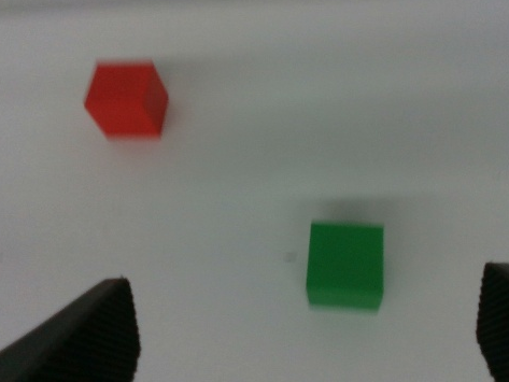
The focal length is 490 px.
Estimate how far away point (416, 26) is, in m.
0.470
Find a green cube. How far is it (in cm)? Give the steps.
Pixel: (345, 263)
Opposite edges: (308, 263), (383, 268)
Size in pixels = √((383 − 308)² + (268 − 263)²) = 75 px
Physical size ≈ 4.7 cm
Distance = focal length × physical size ÷ size in pixels = 490 × 4.7 ÷ 75 = 30.7 cm
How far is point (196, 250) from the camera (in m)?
0.385
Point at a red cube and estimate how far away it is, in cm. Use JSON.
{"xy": [126, 99], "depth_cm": 39.0}
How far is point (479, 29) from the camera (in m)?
0.461
